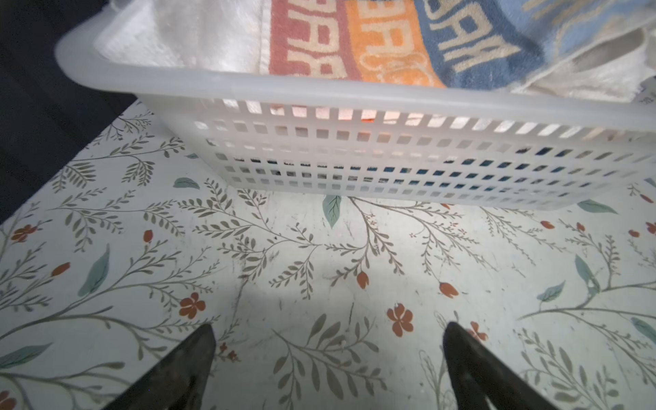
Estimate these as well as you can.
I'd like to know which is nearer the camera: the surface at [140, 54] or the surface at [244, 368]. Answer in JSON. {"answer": "surface at [140, 54]"}
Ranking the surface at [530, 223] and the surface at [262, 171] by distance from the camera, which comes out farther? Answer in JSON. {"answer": "surface at [530, 223]"}
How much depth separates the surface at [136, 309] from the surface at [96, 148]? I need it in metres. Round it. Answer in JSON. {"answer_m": 0.07}
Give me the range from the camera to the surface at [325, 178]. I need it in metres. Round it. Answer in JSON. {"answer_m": 0.16}
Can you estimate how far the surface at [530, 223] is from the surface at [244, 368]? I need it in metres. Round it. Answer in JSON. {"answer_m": 0.23}
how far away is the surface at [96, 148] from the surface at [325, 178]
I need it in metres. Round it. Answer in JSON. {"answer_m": 0.22}
